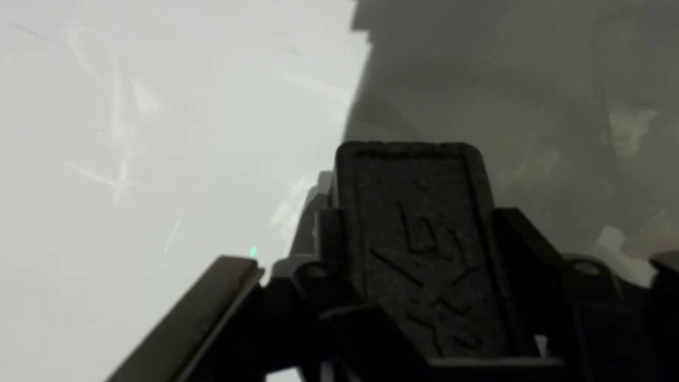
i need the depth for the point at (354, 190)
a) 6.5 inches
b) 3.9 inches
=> a
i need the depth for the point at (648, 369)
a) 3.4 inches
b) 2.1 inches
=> a
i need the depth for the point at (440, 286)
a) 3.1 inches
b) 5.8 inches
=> b
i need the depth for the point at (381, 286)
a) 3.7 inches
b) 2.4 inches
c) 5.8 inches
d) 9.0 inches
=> c
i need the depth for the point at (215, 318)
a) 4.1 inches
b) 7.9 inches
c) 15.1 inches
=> a
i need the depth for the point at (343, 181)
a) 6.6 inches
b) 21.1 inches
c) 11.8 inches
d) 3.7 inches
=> a
